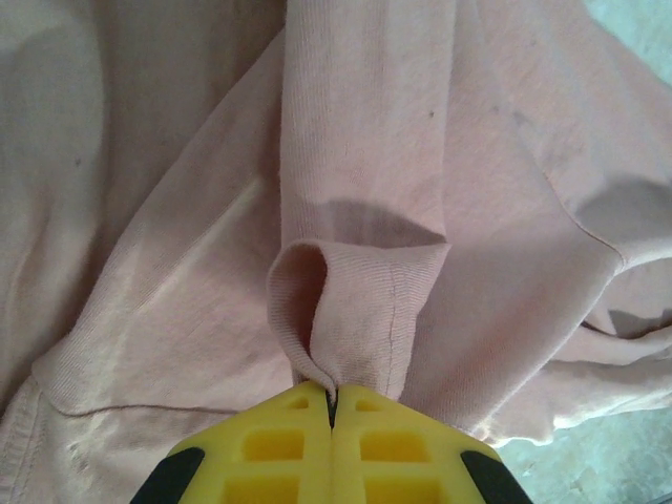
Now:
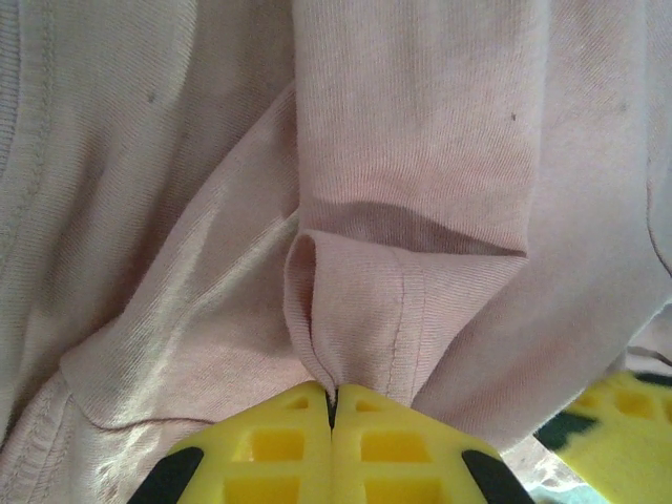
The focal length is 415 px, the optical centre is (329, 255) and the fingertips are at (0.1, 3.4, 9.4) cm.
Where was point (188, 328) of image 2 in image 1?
[133, 333]
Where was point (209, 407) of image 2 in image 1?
[161, 395]
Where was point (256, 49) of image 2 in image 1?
[160, 112]
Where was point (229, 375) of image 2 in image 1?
[174, 368]
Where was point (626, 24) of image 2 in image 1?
[477, 45]
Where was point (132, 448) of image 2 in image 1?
[97, 431]
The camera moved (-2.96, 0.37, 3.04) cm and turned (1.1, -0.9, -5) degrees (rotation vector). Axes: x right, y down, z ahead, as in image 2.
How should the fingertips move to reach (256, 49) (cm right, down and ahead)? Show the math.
Same point in image 1: (160, 112)
Lens distortion: small
Without the rotation = (160, 112) rotated by (-1.1, 0.9, 5) degrees = (181, 108)
Parallax in x = 181 - 256 = -75 px
Pixels from centre = 181 - 329 = -148 px
Depth = (focal length * move right - pixels from centre * move ahead) / parallax = (415 * (-2.96) - (-148) * 3.04) / (-75) = (-1228.4 - (-449.92)) / (-75) = -778.48 / (-75) = 10.4 cm
Right of the camera = (x - centre x) * depth / focal length = (256 - 329) * 10.4 / 415 = -1.8 cm
Down from the camera = (y - centre y) * depth / focal length = (49 - 255) * 10.4 / 415 = -5.2 cm
From the fingertips = (right, down, depth) - fingertips = (-1.8, -5.2, 10.4) - (0.1, 3.4, 9.4) = (-1.9, -8.6, 1.0) cm
Is that point where the fingertips would close? no
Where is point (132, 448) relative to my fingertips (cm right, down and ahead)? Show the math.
Same point in image 1: (97, 431)
Lens distortion: small
Without the rotation = (97, 431) rotated by (-1.1, 0.9, 5) degrees = (89, 418)
Parallax in x = 89 - 132 = -43 px
Pixels from centre = 89 - 329 = -240 px
Depth = (focal length * move right - pixels from centre * move ahead) / parallax = (415 * (-2.96) - (-240) * 3.04) / (-43) = (-1228.4 - (-729.6)) / (-43) = -498.8 / (-43) = 11.6 cm
Right of the camera = (x - centre x) * depth / focal length = (132 - 329) * 11.6 / 415 = -5.5 cm
Down from the camera = (y - centre y) * depth / focal length = (448 - 255) * 11.6 / 415 = 5.4 cm
From the fingertips = (right, down, depth) - fingertips = (-5.5, 5.4, 11.6) - (0.1, 3.4, 9.4) = (-5.6, 2.0, 2.2) cm
Is that point where the fingertips would close? no
